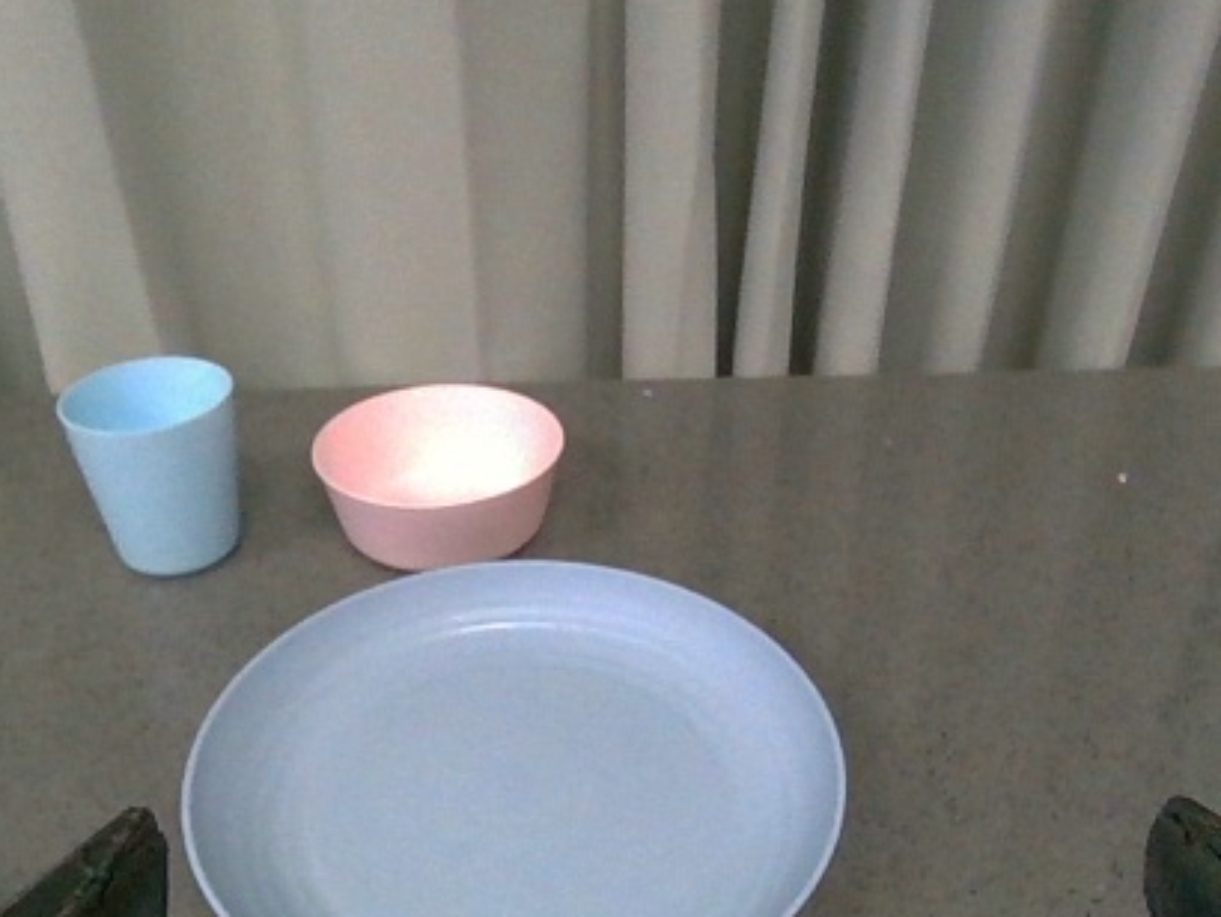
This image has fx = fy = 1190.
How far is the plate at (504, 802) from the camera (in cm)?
39.1
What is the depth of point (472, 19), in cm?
59.9
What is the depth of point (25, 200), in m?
0.654
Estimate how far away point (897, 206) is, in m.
0.659
